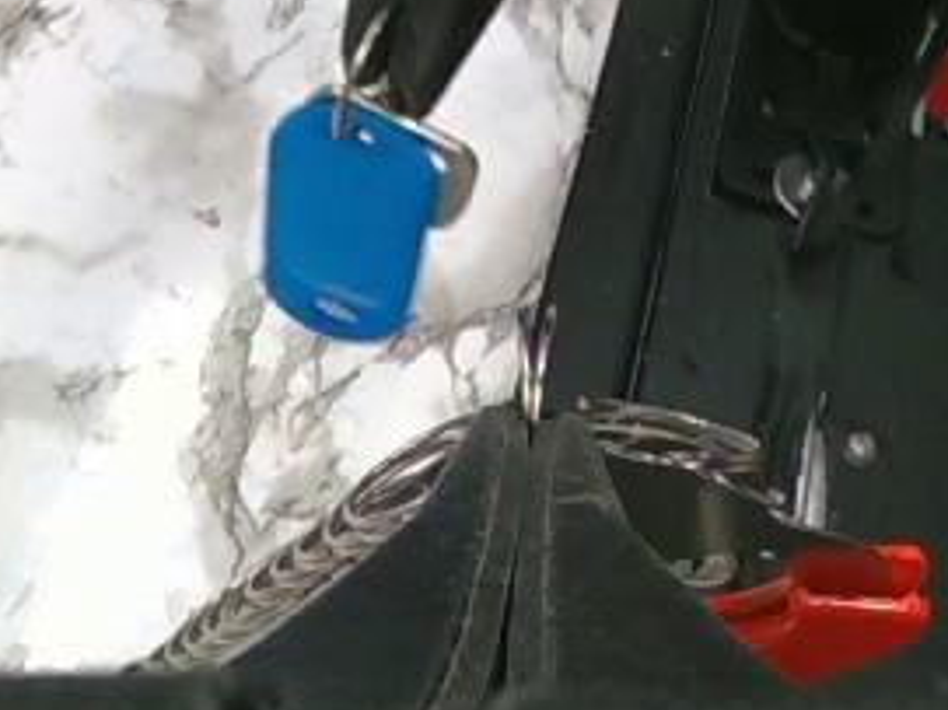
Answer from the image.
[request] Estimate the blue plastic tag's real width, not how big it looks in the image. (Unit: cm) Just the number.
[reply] 2.1
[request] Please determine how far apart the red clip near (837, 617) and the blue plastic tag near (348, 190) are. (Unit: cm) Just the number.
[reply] 9.2
